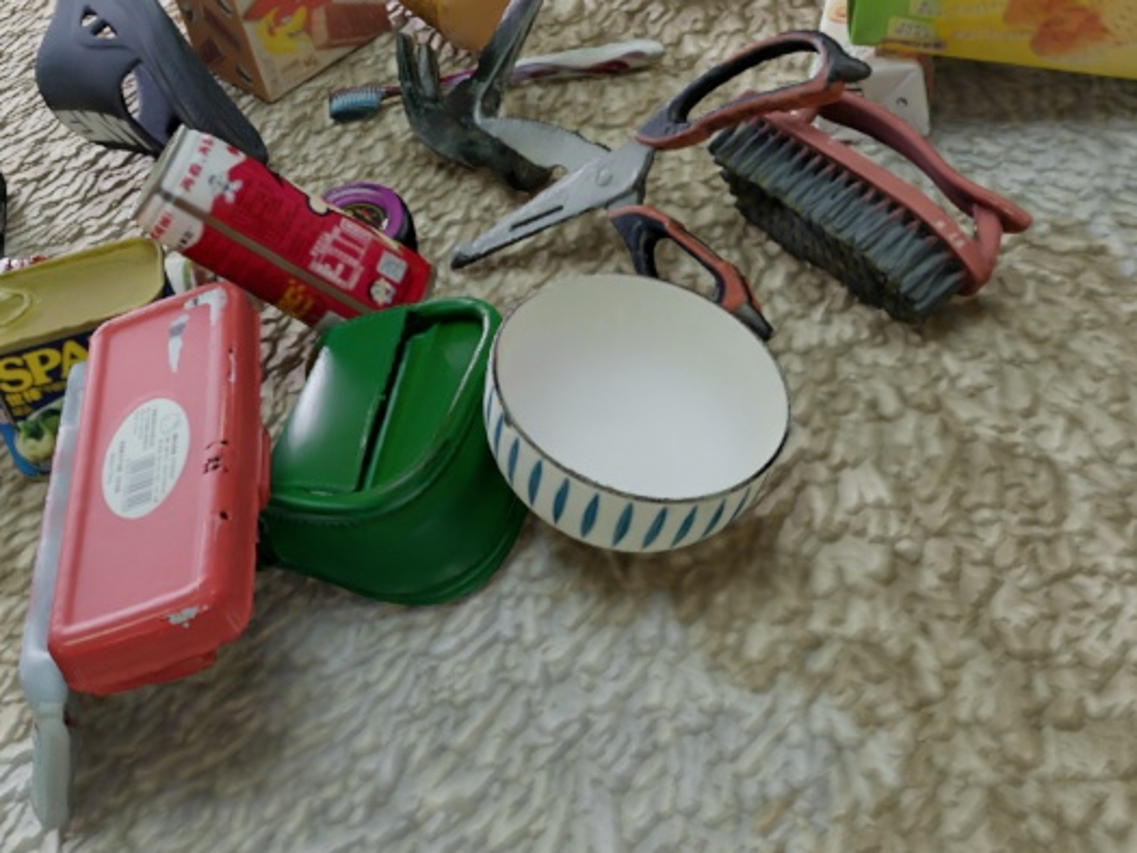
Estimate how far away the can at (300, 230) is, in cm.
89.0
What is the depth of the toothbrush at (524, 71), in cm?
106.7
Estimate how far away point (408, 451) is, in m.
0.789
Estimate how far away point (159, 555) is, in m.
0.743
